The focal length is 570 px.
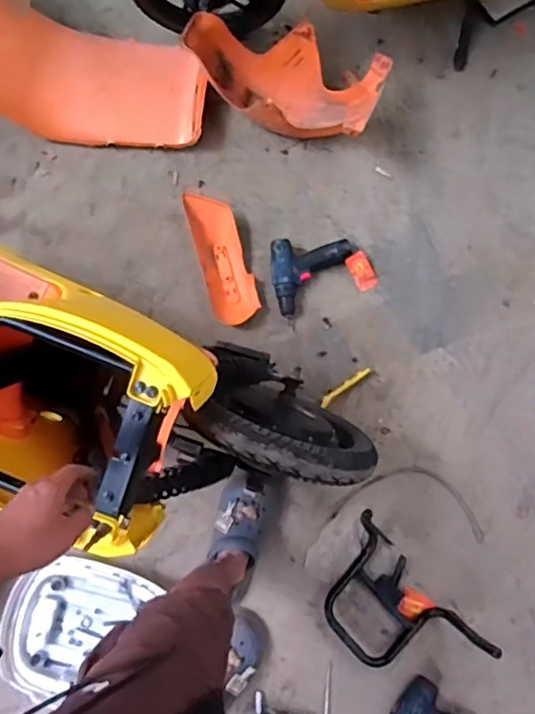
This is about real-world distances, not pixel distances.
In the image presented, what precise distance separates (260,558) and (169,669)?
25.32 inches

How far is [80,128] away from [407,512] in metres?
1.179

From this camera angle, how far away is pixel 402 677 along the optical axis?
44.73 inches

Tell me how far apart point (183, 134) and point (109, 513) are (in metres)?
0.966

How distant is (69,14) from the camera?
4.525 ft

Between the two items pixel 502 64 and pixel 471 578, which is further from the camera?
pixel 502 64

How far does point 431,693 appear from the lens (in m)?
1.123

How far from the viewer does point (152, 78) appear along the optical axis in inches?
53.14

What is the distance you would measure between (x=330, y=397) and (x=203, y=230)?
47.9 cm

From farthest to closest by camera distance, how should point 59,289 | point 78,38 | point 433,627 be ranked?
point 78,38, point 433,627, point 59,289

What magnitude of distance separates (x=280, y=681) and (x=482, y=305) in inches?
35.35

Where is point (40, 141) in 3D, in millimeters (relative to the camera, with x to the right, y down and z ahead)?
(-567, -537, 1387)

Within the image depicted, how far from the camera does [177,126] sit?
1.380m

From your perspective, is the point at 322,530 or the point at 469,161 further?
the point at 469,161

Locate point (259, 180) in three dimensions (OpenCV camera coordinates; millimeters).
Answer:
(-19, -433, 1380)

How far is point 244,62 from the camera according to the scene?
1329 millimetres

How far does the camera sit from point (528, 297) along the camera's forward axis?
1.296 metres

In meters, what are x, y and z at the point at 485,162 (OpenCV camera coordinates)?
(0.526, -0.470, 1.366)

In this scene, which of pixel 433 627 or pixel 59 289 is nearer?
pixel 59 289

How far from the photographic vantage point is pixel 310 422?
1077mm

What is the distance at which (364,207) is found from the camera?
1.369 metres

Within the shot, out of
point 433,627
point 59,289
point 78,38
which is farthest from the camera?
point 78,38

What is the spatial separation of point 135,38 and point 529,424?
1308 mm
